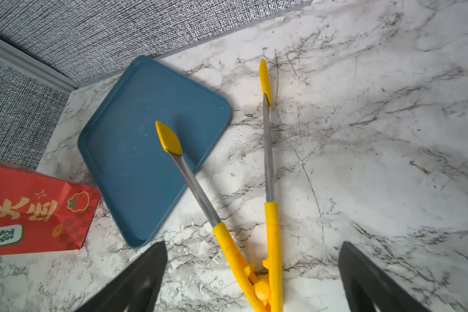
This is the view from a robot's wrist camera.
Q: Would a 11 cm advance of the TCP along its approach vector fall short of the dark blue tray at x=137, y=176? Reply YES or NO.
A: YES
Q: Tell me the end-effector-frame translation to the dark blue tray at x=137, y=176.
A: 21.7 cm left, 10.4 cm down, 21.9 cm forward
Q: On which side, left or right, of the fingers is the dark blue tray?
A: left
